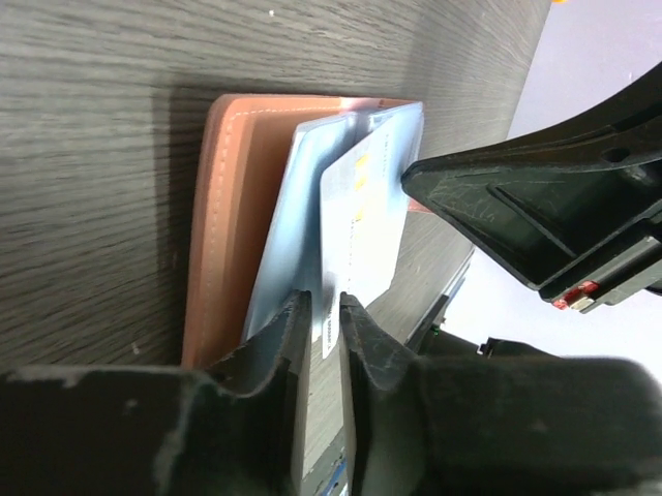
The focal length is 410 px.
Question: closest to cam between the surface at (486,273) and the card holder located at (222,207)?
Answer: the card holder located at (222,207)

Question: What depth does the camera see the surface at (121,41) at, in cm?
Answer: roughly 6.8 centimeters

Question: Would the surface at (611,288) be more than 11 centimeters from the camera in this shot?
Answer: yes

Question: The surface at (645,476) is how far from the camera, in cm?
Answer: roughly 2.9 centimeters

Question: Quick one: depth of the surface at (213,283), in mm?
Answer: roughly 97 millimeters

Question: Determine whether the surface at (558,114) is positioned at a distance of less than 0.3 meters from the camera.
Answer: no

